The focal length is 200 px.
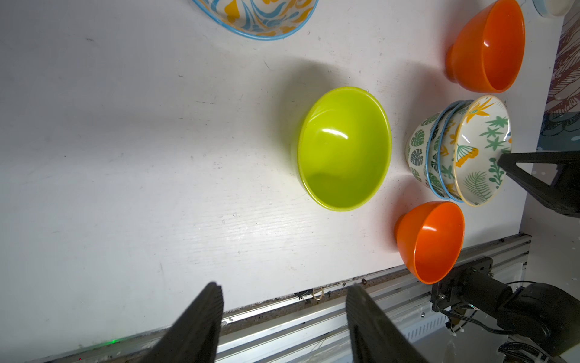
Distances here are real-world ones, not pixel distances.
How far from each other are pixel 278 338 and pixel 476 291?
0.389m

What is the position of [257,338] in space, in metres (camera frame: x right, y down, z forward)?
(-0.036, 0.186, 0.250)

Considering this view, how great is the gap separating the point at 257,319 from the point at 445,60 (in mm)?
448

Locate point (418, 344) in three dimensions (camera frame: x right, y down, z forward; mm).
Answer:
(255, 302, 392)

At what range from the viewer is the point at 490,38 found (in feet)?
0.996

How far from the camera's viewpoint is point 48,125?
15.3 centimetres

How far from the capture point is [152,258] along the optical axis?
194 millimetres

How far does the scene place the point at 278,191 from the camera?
23.5 centimetres

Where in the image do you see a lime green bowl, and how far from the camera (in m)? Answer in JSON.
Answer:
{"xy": [343, 148], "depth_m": 0.240}

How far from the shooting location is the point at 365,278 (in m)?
0.325

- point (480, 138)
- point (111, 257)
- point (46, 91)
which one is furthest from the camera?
point (480, 138)

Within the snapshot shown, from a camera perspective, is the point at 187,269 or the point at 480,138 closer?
the point at 187,269

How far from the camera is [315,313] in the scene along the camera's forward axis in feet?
0.932

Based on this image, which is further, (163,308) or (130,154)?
(163,308)

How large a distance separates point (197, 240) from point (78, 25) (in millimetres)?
188

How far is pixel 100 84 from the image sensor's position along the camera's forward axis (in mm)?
161

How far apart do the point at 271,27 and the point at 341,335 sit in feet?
1.262

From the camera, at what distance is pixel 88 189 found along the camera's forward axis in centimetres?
16.8
